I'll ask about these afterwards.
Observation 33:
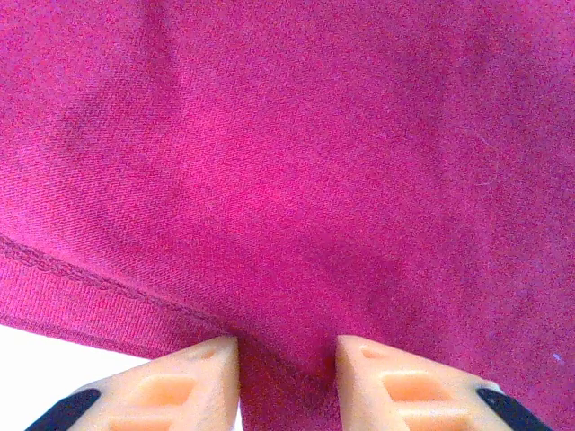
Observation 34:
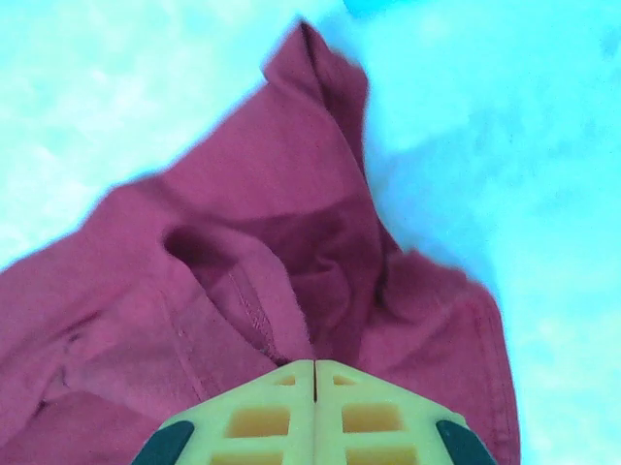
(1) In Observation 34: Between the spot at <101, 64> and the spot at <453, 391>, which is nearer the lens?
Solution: spot at <453, 391>
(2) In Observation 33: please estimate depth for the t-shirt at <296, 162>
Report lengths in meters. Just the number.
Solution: 0.092
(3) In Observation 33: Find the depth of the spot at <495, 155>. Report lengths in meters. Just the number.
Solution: 0.105
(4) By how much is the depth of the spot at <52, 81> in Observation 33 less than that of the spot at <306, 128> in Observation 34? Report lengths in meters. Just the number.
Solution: 0.141
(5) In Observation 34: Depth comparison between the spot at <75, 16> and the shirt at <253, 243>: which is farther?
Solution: spot at <75, 16>
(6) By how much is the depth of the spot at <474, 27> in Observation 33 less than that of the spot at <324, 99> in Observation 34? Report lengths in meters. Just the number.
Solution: 0.128
